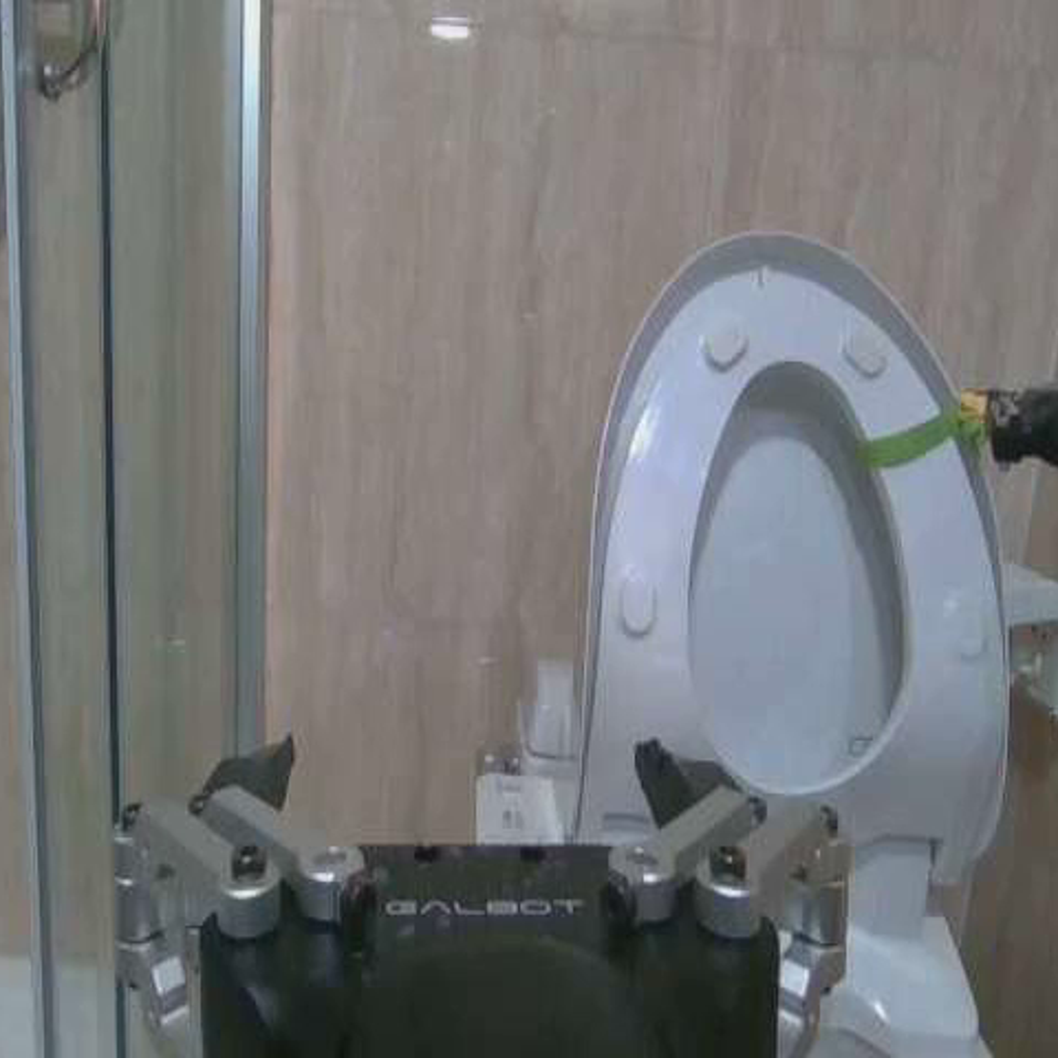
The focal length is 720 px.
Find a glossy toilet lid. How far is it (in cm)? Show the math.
Pixel: (796, 627)
Edge pixels: (593, 537), (998, 563)
Span in the image = √((998 − 593)² + (563 − 537)²) = 406 px
Actual span ≈ 36.9 cm
Depth = focal length × actual span / span in the image = 720 × 36.9 / 406 = 65.4 cm
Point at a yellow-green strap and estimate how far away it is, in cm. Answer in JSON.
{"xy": [957, 424], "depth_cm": 65.2}
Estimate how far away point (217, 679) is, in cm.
96.3
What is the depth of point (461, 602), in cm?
101.6
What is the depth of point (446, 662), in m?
1.023
